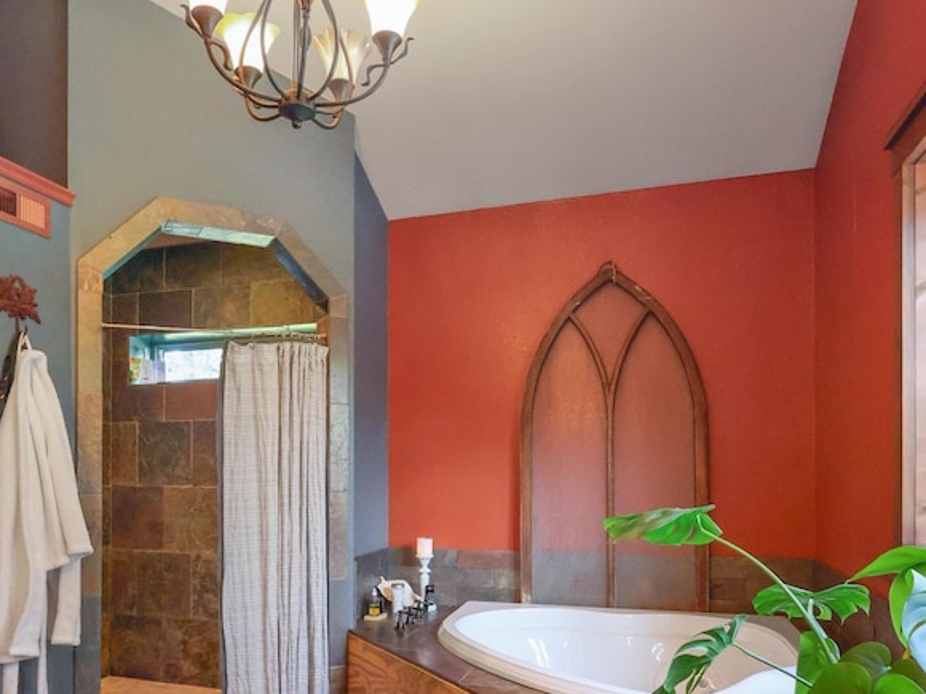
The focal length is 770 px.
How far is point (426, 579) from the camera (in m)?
3.48
